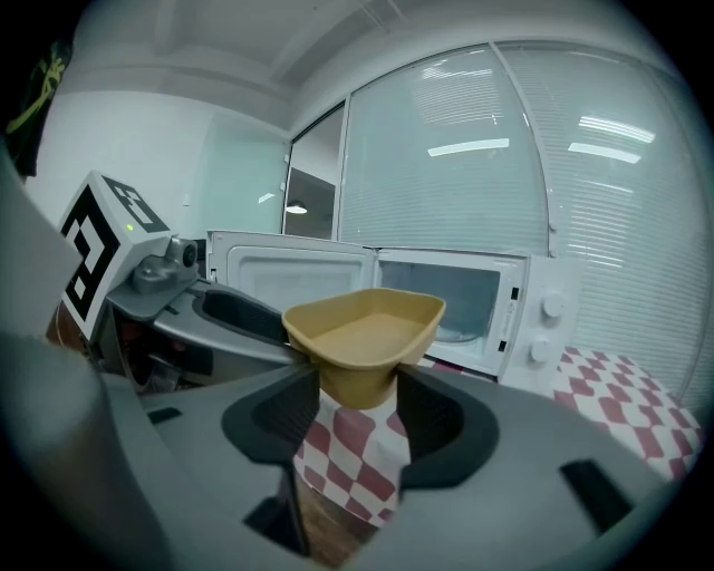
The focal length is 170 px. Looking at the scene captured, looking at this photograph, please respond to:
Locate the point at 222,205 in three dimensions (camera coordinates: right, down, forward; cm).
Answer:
(-118.8, -69.5, 118.0)

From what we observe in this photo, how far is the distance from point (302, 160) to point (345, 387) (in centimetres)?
222.3

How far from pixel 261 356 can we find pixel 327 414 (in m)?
0.21

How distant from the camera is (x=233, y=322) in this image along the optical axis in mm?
134

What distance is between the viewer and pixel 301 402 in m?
0.07

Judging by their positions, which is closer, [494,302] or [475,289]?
[494,302]

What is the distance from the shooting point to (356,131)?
0.90 m

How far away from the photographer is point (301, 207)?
5.778 ft

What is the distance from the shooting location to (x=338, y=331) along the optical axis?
16.0cm

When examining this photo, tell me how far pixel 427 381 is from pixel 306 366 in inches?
2.59

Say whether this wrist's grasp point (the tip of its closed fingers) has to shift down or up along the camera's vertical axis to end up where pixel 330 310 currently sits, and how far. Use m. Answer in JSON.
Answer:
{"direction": "up", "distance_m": 0.027}

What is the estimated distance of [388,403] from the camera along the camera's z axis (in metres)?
0.24

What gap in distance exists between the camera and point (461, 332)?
0.42m

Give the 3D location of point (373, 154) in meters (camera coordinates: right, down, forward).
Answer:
(0.095, -0.758, 0.840)

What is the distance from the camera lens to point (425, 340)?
11.1 cm

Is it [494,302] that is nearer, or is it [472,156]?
[494,302]

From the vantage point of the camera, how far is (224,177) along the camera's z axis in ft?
3.74

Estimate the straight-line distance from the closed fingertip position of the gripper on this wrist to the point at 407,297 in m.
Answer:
0.10

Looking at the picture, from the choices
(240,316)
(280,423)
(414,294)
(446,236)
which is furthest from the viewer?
(446,236)

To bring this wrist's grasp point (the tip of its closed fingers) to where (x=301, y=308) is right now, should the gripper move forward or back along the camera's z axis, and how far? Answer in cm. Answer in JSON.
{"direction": "forward", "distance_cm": 3.6}

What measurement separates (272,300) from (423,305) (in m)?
0.24

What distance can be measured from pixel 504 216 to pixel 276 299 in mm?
778

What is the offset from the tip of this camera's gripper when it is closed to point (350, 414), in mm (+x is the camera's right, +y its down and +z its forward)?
(-2, 138, 104)

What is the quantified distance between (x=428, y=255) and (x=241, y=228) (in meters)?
1.64

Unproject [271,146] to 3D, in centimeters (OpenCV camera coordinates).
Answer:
(-90.3, -146.1, 138.1)

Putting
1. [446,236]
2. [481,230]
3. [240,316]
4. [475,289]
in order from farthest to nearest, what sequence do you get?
1. [446,236]
2. [481,230]
3. [475,289]
4. [240,316]

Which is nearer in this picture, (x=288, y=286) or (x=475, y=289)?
(x=288, y=286)
